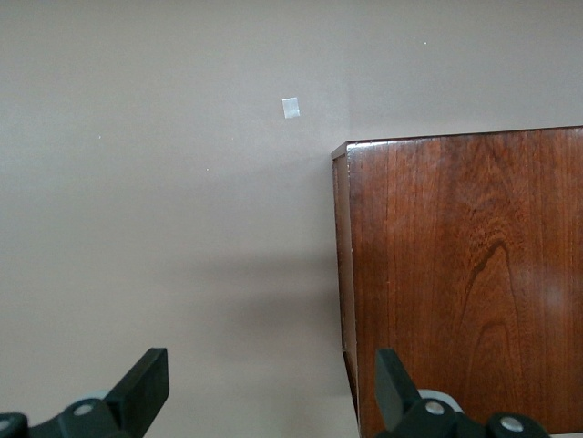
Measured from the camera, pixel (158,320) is 610 millimeters away.
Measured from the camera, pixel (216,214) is 582 millimeters away.
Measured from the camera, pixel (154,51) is 549 millimeters away.
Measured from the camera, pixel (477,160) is 358 millimeters away.
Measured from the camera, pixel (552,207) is 364 millimeters away.
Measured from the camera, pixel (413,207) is 365 millimeters away.
